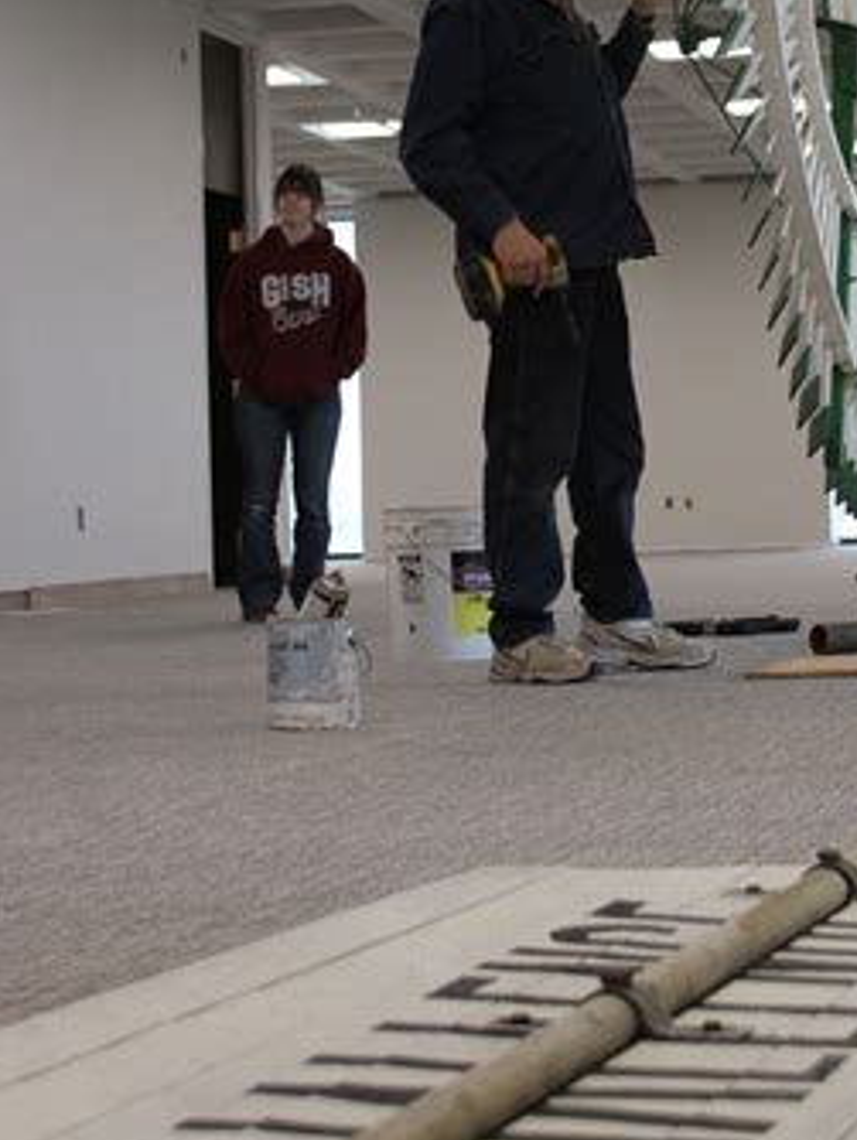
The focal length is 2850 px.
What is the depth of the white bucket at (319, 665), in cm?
418.4
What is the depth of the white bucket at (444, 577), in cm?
625.4
